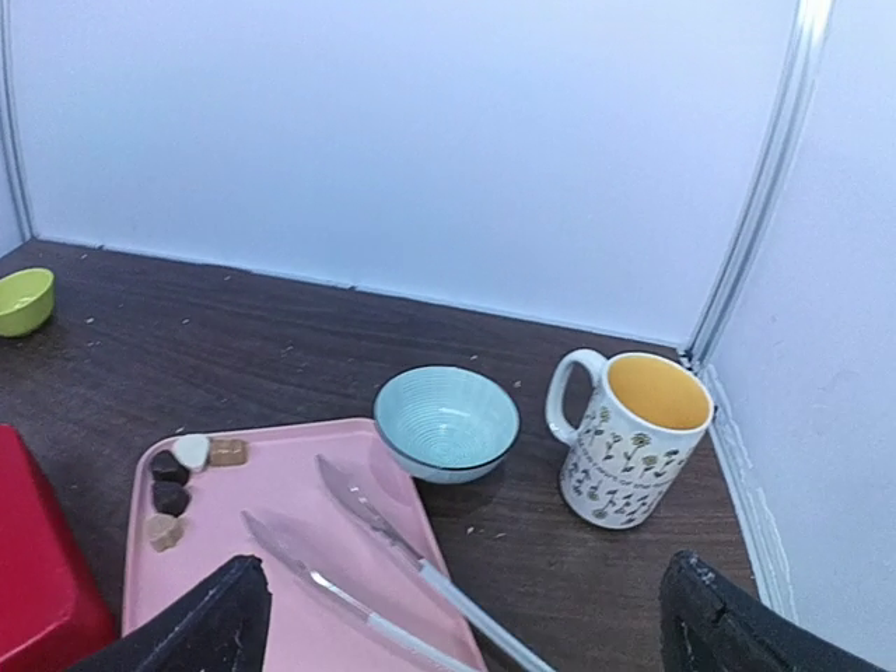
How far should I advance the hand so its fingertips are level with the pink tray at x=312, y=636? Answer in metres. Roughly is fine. approx. 0.09 metres
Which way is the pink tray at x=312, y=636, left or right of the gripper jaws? left
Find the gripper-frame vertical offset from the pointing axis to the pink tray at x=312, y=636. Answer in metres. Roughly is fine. 0.19 metres down
